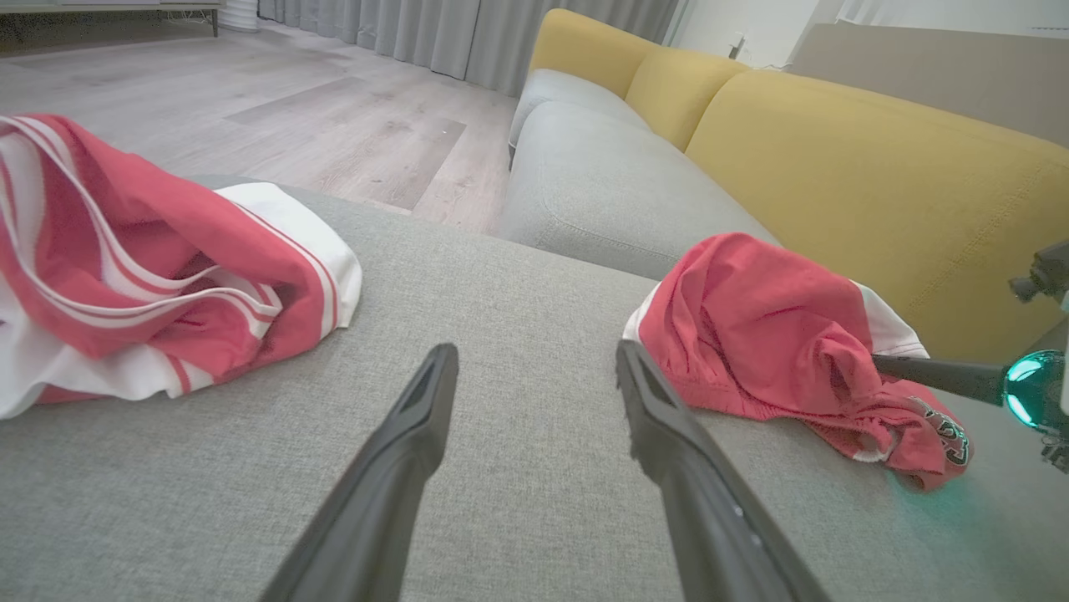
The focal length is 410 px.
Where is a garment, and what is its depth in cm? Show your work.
Pixel: (758, 329)
Edges: (788, 416), (843, 277)
Size in pixels = √((843 − 788)² + (416 − 277)²) = 149 px
Physical size ≈ 10.0 cm
Depth = focal length × physical size ÷ size in pixels = 410 × 10.0 ÷ 149 = 27.5 cm
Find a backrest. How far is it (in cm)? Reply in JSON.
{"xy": [911, 193], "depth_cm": 66.0}
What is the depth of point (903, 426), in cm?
27.2
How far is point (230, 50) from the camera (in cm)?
205.1
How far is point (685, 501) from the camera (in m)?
0.068
